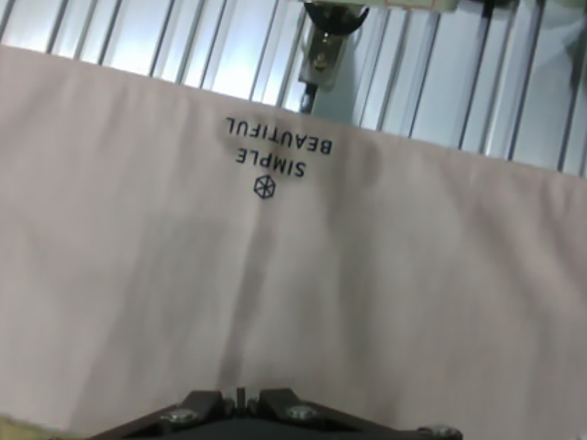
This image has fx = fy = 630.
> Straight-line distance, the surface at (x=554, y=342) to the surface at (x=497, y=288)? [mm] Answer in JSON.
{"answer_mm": 57}
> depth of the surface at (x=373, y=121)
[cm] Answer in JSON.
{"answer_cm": 48.6}
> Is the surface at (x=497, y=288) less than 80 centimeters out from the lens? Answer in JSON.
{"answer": true}
